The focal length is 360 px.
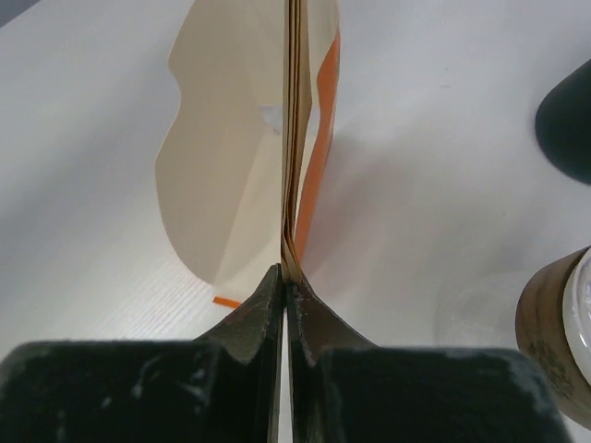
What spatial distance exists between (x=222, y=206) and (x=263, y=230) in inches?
1.40

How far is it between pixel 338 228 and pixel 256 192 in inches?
2.54

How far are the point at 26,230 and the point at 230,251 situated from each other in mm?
157

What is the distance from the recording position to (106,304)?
241 millimetres

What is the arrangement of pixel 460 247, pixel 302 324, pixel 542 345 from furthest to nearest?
pixel 460 247, pixel 542 345, pixel 302 324

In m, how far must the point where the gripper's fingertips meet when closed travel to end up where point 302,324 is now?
0.062

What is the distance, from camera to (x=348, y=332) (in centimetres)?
8.3

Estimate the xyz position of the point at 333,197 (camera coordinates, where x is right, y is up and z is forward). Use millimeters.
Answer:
(27, 20, 258)

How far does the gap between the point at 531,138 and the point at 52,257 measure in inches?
14.16

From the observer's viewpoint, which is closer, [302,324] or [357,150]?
[302,324]

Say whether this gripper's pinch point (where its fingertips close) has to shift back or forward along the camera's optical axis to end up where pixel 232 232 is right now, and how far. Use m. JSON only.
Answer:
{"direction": "forward", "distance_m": 0.104}

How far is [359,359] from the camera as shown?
33mm

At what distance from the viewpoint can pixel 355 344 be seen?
0.240 feet

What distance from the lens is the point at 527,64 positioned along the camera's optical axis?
0.290 meters

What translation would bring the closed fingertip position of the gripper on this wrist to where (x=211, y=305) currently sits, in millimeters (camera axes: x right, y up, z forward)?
(-51, -32, 87)

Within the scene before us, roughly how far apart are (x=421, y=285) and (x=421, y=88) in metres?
0.161

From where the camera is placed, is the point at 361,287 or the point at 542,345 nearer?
the point at 542,345

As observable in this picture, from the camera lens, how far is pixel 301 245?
0.771ft

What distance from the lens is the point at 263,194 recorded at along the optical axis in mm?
261

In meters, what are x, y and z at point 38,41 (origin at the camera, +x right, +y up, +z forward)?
(-0.243, 0.173, 0.339)

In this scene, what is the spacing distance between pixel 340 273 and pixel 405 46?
20.6 centimetres

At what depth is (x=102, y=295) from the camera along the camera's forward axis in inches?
9.57

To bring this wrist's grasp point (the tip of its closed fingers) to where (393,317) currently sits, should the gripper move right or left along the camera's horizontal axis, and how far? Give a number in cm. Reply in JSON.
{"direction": "right", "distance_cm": 6.5}

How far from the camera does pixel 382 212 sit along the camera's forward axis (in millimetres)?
252

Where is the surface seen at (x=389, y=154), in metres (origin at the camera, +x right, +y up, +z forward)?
(0.070, 0.052, 0.268)

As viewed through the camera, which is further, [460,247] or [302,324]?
[460,247]

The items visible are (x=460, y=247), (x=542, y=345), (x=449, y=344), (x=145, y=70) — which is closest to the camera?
(x=542, y=345)
